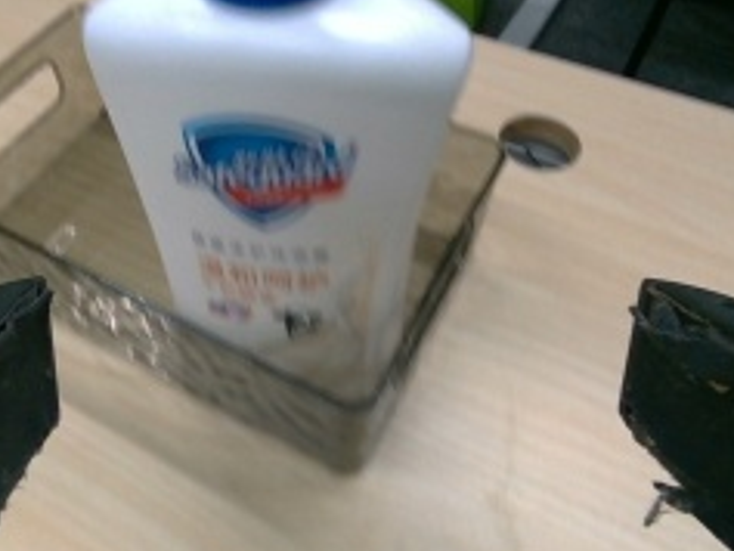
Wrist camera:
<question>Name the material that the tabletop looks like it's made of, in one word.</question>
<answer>Wood</answer>
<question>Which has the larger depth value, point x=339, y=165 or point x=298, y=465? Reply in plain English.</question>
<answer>Point x=298, y=465 is further.</answer>
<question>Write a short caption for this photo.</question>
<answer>White bottle in a translucent container</answer>
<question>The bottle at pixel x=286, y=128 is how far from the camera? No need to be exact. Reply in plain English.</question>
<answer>It's about 7 in away.</answer>
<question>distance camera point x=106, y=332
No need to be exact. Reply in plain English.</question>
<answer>About 12 in.</answer>
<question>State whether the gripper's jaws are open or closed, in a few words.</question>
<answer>Open, spread wide apart</answer>
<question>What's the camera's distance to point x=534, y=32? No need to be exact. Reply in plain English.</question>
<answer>Estimated at 60 in.</answer>
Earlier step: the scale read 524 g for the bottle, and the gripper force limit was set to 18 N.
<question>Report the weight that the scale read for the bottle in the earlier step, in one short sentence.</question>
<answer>The scale read 524 g for the bottle.</answer>
